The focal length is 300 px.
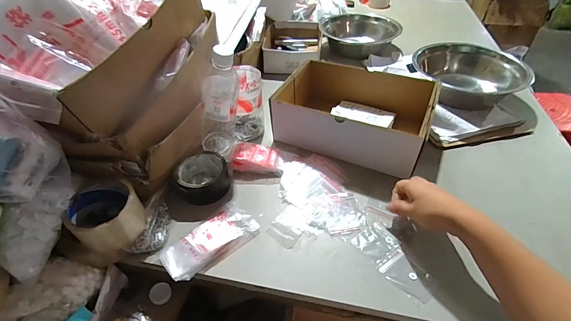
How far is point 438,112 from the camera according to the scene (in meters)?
0.66

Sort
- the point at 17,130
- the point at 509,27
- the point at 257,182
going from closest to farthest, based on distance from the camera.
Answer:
the point at 17,130 → the point at 257,182 → the point at 509,27

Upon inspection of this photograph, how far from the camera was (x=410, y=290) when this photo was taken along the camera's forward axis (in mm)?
411

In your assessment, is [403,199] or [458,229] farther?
[403,199]

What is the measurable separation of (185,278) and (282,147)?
323 mm

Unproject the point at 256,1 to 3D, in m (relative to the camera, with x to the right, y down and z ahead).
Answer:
(-0.077, -0.425, 0.811)

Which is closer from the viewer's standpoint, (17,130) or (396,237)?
(17,130)

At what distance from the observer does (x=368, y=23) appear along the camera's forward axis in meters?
1.02

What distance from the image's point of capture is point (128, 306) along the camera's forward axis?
47.0 centimetres

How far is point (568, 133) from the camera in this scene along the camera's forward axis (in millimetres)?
1294

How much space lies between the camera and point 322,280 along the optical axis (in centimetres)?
42.6

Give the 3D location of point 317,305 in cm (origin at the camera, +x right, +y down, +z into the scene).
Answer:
(4.4, 19.9, 41.6)

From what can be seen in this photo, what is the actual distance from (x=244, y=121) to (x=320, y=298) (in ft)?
1.37

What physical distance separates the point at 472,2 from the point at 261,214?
1.96m

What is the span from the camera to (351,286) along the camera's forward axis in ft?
1.37

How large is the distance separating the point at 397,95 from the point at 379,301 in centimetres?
43.4

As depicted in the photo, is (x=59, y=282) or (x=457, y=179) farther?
(x=457, y=179)

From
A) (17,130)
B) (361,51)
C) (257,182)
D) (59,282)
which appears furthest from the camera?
(361,51)

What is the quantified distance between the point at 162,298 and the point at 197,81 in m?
0.36

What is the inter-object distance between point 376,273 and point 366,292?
0.111 ft

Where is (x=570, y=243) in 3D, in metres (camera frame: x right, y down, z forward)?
(0.430, 0.125, 0.458)

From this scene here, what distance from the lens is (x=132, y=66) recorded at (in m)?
0.41

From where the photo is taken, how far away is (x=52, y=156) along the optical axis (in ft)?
1.21
